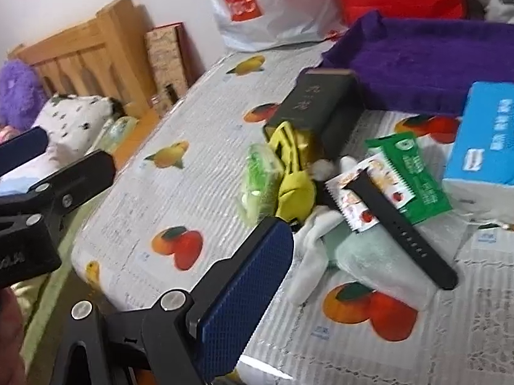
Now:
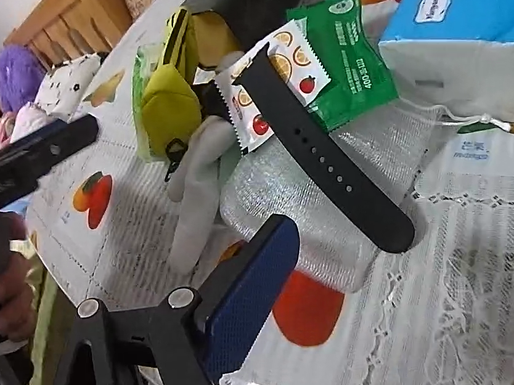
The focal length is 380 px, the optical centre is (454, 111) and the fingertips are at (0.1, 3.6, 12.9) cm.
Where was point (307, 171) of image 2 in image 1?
[399, 245]
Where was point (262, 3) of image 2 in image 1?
[336, 122]
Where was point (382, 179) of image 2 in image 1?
[441, 251]
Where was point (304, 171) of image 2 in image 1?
[397, 245]
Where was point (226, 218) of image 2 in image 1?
[344, 270]
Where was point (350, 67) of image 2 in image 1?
[420, 188]
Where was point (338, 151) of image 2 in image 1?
[417, 235]
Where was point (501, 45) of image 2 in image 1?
[509, 186]
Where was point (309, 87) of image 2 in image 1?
[398, 198]
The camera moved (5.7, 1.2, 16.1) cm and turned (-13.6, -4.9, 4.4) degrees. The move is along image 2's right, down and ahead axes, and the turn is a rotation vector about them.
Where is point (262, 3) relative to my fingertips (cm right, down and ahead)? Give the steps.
In image 1: (336, 122)
Lens distortion: too large to triangulate
Estimated depth ≈ 27.4 cm
Right of the camera ≈ -15.8 cm
Down from the camera ≈ -8.9 cm
Offset = (right, down, depth) - fingertips = (-15.8, -8.9, 27.4) - (0.1, 3.6, 12.9) = (-15.9, -12.5, 14.5) cm
If I closed now, would that point be between the fingertips? no
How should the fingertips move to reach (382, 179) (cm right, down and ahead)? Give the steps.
In image 1: (441, 251)
Lens distortion: small
Corrected for the turn = (441, 251) rotated by (13.6, 4.9, -4.4) degrees = (480, 155)
Disparity in x = 480 - 382 = 98 px
Pixels from centre = 480 - 454 = 26 px
Depth = (focal length × move right - pixels from centre × move ahead) / disparity = (380 × 5.7 - 26 × 16.1) / 98 = (2166 - 418.6) / 98 = 1747.4 / 98 = 17.8 cm
Right of the camera = (x - centre x) × depth / focal length = (382 - 454) × 17.8 / 380 = -3.4 cm
Down from the camera = (y - centre y) × depth / focal length = (179 - 111) × 17.8 / 380 = 3.2 cm
Offset = (right, down, depth) - fingertips = (-3.4, 3.2, 17.8) - (0.1, 3.6, 12.9) = (-3.5, -0.4, 4.9) cm
If I closed now, would that point be between the fingertips? no
